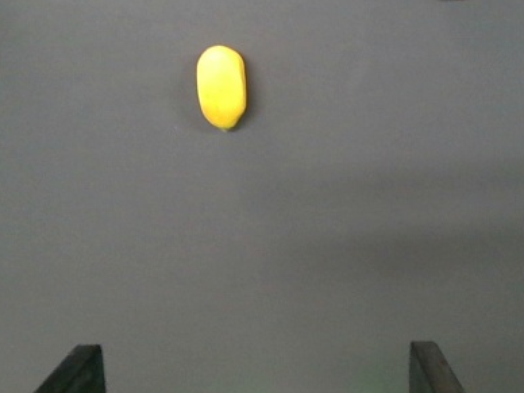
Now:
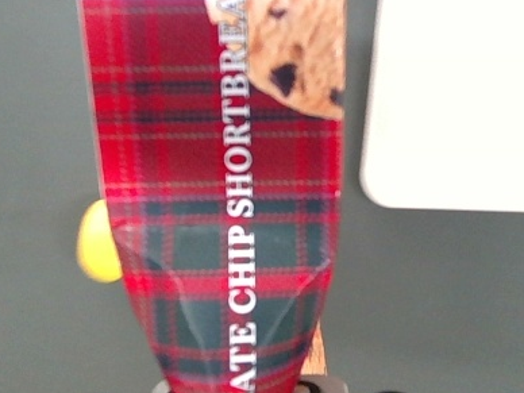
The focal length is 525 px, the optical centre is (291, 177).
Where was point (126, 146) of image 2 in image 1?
moved
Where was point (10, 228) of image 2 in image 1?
[115, 100]
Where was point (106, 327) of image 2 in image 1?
[212, 180]
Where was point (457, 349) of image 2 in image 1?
out of view
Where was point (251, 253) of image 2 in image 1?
out of view
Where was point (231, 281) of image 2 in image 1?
out of view
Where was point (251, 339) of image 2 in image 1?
moved
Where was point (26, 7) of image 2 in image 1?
out of view
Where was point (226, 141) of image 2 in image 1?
out of view
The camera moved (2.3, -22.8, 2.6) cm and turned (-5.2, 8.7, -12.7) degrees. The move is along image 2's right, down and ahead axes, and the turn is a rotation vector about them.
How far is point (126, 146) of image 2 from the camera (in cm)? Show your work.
Match in image 1: it moved, so can't triangulate
Depth ≈ 8.1 cm
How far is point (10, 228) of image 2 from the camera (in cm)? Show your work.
Match in image 1: (115, 100)
Lens distortion: small
Corrected for the turn = (115, 100) rotated by (5.2, -8.7, 12.7) degrees = (46, -5)
Parallax in y = -5 - 228 = -233 px
Pixels from centre = -5 - 177 = -182 px
Depth = (focal length × move down - pixels from centre × move ahead) / parallax = (525 × (-22.8) - (-182) × 2.6) / (-233) = (-11970 - (-473.2)) / (-233) = -11496.8 / (-233) = 49.3 cm
